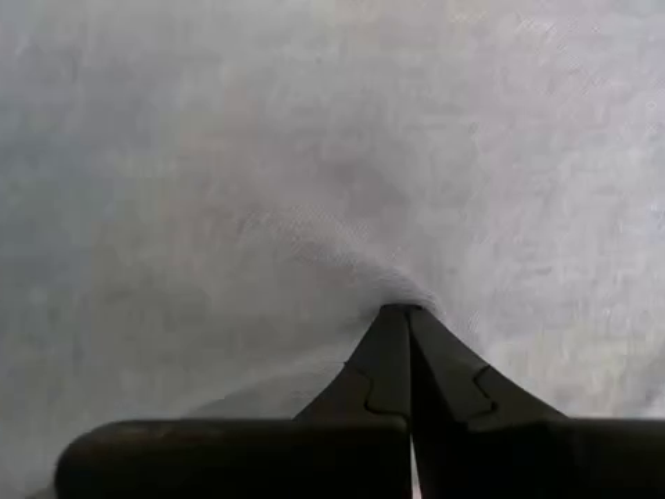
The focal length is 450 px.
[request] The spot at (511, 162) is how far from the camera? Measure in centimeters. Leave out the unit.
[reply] 11.7
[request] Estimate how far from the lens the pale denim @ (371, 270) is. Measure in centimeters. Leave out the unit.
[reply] 11.3
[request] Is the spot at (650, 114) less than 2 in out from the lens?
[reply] No
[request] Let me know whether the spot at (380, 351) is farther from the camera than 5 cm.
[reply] Yes
